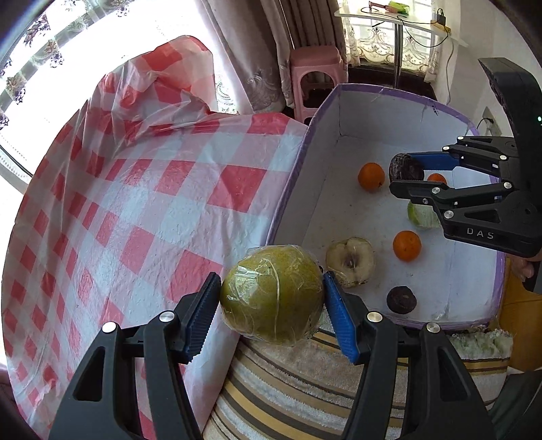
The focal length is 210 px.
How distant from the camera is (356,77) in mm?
1285

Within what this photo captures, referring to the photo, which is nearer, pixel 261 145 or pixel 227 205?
pixel 227 205

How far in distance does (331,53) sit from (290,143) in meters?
1.003

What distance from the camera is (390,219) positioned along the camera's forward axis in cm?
27.5

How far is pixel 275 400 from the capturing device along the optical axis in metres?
0.122

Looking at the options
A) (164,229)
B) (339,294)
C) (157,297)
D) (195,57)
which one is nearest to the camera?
(339,294)

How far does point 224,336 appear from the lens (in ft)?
0.533

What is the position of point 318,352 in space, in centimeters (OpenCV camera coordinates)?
(3.7, 10.3, 14.3)

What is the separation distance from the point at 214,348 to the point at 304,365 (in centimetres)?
8.0

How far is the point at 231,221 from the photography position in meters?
0.210

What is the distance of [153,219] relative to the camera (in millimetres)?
244

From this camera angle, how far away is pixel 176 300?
0.189 meters

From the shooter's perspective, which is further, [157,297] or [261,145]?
[261,145]

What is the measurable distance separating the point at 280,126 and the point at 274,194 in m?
0.106

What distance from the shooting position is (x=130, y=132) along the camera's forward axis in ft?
1.128

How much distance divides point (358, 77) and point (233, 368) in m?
1.893

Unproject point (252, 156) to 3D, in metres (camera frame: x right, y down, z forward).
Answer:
(-0.024, -0.083, 0.242)
